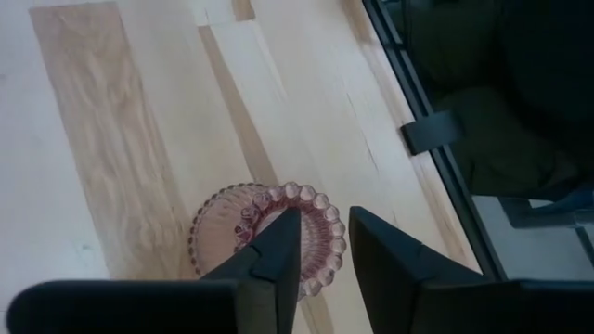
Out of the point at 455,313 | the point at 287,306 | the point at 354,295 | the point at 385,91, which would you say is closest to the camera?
the point at 455,313

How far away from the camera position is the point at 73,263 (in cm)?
13.6

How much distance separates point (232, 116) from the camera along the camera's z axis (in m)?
0.167

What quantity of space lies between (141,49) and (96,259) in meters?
0.107

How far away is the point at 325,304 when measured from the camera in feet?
0.555

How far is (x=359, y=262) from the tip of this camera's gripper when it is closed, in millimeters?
22

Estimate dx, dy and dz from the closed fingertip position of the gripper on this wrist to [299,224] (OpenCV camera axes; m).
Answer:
(-0.010, -0.003, -0.018)

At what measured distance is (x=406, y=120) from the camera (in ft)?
0.663

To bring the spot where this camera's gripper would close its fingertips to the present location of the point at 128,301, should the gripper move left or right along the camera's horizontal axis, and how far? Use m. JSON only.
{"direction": "left", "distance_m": 0.030}

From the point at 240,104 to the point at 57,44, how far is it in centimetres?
9.2

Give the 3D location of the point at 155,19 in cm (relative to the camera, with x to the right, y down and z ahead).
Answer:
(-7.7, -8.2, 16.1)

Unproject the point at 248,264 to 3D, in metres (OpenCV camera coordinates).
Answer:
(-0.011, 0.020, 0.064)

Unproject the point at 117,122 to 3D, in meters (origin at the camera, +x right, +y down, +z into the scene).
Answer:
(-0.091, -0.024, 0.149)

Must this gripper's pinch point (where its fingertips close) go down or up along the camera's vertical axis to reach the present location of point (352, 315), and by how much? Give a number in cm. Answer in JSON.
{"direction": "down", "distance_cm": 6.5}

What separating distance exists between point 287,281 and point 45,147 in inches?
5.44

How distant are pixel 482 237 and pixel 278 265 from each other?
0.199 meters

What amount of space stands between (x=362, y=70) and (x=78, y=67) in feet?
0.520

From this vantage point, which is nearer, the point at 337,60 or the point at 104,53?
the point at 104,53

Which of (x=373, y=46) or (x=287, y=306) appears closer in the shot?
(x=287, y=306)

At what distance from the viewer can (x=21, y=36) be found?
141 mm

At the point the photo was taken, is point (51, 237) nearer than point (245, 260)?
No

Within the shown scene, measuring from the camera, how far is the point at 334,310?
0.170m

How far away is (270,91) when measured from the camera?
17.5 cm

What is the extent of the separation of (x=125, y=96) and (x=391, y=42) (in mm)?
169

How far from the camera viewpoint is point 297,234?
86 mm

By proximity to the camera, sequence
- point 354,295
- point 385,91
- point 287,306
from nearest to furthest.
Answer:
point 287,306, point 354,295, point 385,91

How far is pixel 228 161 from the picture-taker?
0.163 m
